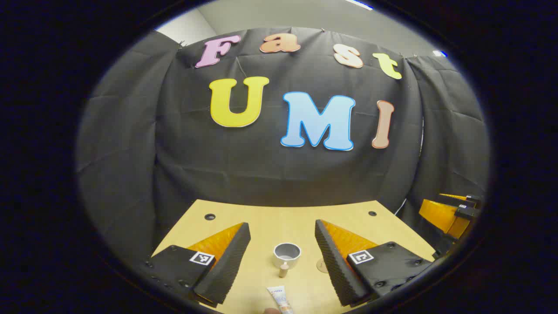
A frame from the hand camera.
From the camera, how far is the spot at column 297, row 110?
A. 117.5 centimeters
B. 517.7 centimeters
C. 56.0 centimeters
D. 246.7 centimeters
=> C. 56.0 centimeters
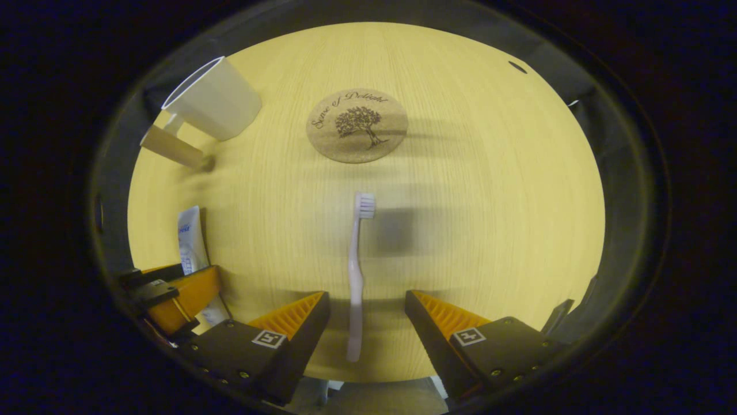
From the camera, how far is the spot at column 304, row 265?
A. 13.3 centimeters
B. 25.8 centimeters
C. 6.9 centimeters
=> A. 13.3 centimeters
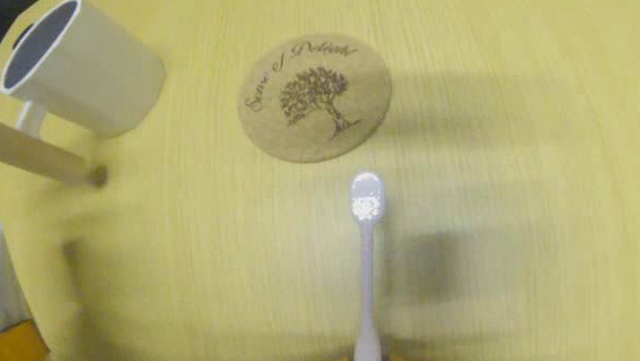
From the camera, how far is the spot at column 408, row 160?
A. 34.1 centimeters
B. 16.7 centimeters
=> B. 16.7 centimeters
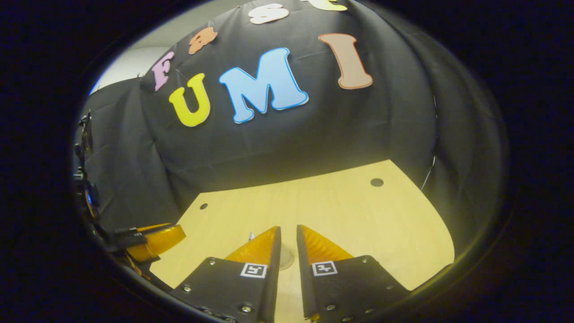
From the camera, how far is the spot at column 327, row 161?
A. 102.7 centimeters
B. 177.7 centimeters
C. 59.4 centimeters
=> C. 59.4 centimeters
